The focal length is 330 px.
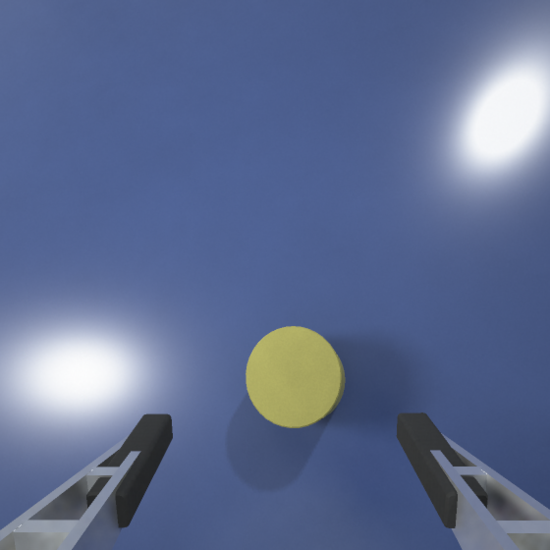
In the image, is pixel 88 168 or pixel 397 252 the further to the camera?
pixel 88 168

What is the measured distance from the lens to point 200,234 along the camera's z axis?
0.221 m

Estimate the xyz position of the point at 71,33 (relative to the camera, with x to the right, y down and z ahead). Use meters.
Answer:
(-0.214, -0.253, 0.346)

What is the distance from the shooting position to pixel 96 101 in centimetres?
29.7

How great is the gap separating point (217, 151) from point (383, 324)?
168mm

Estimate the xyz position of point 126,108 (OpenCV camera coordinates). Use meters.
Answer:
(-0.128, -0.143, 0.284)

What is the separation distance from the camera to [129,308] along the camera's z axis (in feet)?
0.708

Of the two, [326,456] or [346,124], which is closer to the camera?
[326,456]

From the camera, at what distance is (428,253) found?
18.0 cm

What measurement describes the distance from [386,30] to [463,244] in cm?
17.5

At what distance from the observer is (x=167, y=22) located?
311mm

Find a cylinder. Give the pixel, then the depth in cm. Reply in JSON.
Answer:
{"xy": [295, 377], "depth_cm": 14.5}

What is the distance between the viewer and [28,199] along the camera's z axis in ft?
0.903

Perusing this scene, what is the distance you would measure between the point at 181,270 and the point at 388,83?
0.188 metres

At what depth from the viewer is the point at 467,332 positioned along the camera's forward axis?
163mm

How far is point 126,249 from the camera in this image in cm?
23.3

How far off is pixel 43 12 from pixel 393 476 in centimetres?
55.2

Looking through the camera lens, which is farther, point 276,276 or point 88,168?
point 88,168
